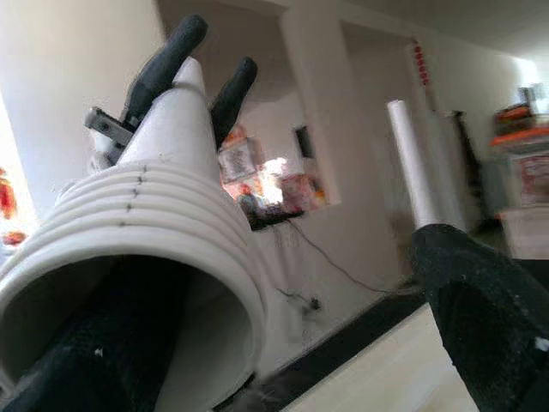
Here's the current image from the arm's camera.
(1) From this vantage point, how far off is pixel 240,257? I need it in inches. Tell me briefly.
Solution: 3 inches.
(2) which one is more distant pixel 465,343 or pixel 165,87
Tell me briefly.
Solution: Pixel 165,87, I'd say.
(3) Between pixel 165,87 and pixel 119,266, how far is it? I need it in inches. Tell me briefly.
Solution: Somewhere around 6 inches.
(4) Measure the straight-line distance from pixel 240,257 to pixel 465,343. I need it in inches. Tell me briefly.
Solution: About 2 inches, straight-line.
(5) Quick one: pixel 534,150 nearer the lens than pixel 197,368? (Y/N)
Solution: N.
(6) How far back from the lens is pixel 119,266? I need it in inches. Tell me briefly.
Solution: The camera is 3 inches from pixel 119,266.
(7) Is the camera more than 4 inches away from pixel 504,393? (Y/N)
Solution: N.
